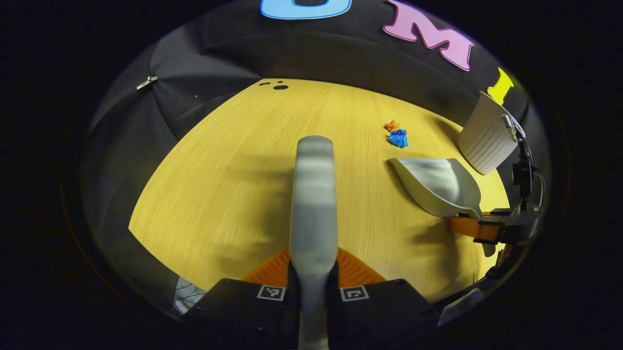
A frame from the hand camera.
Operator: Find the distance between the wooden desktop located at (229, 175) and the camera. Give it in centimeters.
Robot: 22.5cm.
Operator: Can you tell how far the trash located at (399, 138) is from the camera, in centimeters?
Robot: 29.4cm.
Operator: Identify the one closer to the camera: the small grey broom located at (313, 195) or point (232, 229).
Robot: The small grey broom located at (313, 195).
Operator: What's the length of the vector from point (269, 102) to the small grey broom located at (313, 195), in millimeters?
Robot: 371mm.
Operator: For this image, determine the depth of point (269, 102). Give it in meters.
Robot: 0.373m.
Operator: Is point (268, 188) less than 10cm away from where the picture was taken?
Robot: No.
